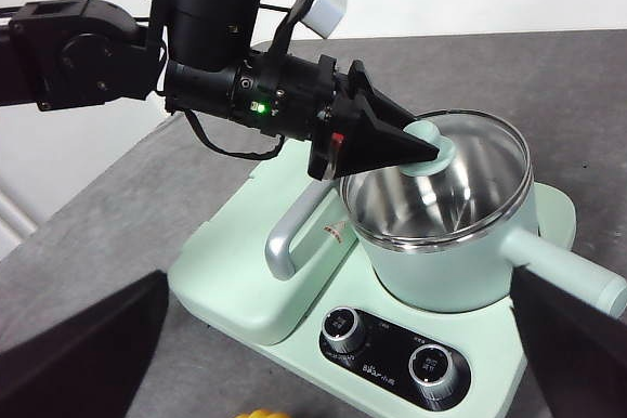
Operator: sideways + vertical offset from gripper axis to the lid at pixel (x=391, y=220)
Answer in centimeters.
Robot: 4.2 centimeters to the right, 11.1 centimeters down
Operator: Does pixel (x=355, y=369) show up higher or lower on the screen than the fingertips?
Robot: lower
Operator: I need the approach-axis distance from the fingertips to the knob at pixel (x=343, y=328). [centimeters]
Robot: 22.3 centimeters
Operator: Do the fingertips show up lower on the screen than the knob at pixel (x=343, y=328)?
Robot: no
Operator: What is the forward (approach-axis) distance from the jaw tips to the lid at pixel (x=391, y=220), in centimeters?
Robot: 24.9 centimeters
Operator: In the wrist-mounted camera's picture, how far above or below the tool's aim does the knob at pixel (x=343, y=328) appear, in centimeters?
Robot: 19.7 centimeters down
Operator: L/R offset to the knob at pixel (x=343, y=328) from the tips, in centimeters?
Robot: 0.3 centimeters to the right
